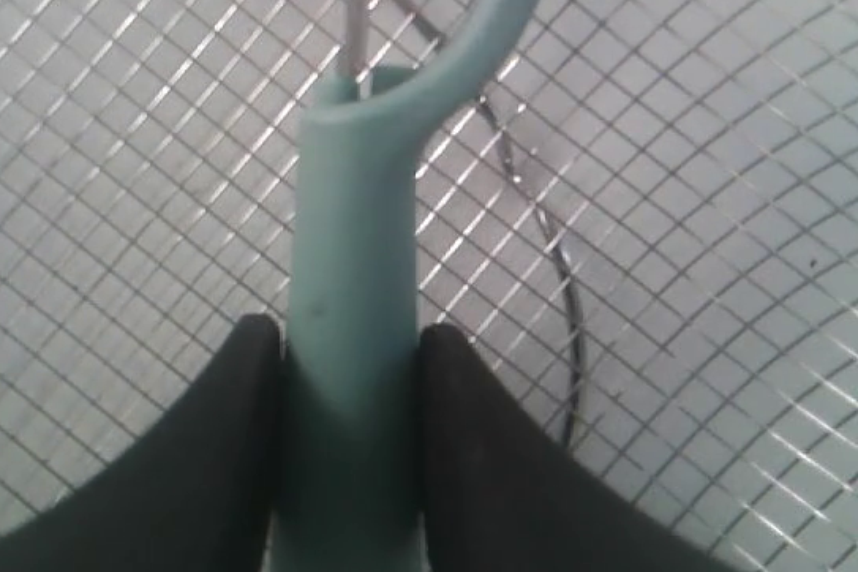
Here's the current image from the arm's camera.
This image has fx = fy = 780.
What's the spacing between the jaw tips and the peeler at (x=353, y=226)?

The gap is 2.9 cm.

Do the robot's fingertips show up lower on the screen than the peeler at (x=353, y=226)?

Yes.

